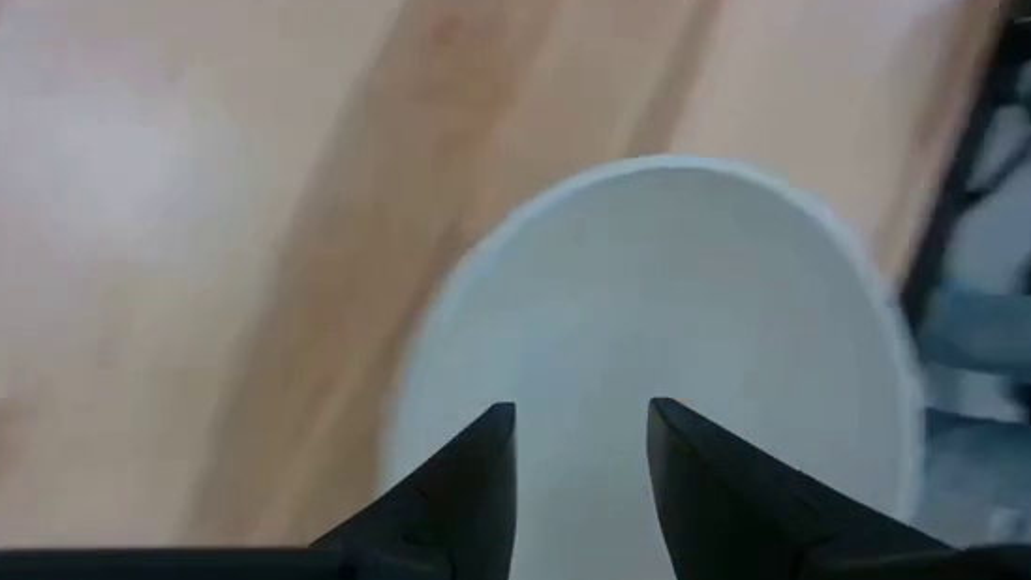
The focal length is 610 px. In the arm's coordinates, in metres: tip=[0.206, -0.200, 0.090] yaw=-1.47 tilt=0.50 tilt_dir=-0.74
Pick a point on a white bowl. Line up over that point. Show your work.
White bowl: pixel (675, 280)
Going straight down, the gripper lands at: (444, 374)
Gap right in the picture ≈ 0.070 m
Gap up in the picture ≈ 0.030 m
Picture right, in the arm's axes = (cos(yaw), sin(yaw)) = (cos(-1.47), sin(-1.47)) = (0.101, -0.995)
Picture up, in the arm's axes = (-sin(yaw), cos(yaw)) = (0.995, 0.101)
Move = gap right × picture right + gap up × picture up = 0.070 × (0.101, -0.995) + 0.030 × (0.995, 0.101) = (0.037, -0.067) m
Target = tip + move = (0.206, -0.200) + (0.037, -0.067) = (0.243, -0.267) m
Length of the move = √(0.037² + (-0.067)²) = 0.077 m
Lined up before the move (within 0.02 m)? 0.077 ≥ 0.02, so no
